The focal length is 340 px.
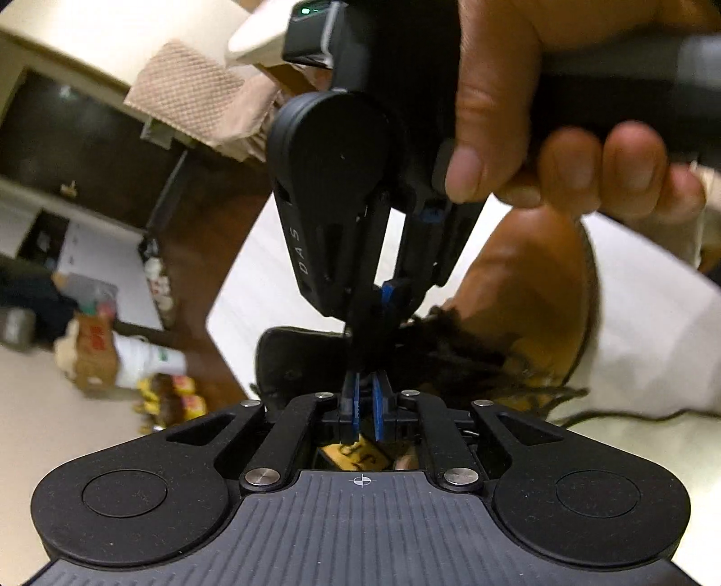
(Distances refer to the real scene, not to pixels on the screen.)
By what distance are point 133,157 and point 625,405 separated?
11.842ft

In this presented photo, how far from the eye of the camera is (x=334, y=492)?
57 mm

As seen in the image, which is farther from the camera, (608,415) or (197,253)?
(197,253)

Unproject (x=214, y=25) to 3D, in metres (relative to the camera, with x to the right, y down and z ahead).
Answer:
(-0.885, -1.619, 1.366)

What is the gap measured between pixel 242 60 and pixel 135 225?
2899 millimetres

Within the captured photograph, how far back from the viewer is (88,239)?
2182 mm

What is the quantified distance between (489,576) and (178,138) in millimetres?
3555

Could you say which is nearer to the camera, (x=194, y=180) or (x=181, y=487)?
(x=181, y=487)

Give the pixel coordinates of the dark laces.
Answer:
(455, 351)

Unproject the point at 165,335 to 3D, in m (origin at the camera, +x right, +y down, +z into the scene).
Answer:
(-1.362, 0.254, 2.031)

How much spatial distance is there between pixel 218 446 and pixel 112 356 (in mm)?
2015

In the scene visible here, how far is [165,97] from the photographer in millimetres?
1218

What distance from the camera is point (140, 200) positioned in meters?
2.742

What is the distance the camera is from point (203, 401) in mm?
1690

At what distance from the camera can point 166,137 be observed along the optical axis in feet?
7.877

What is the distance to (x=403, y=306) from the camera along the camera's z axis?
14.5 cm

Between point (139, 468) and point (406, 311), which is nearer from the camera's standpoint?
point (139, 468)

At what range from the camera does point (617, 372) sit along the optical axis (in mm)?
214
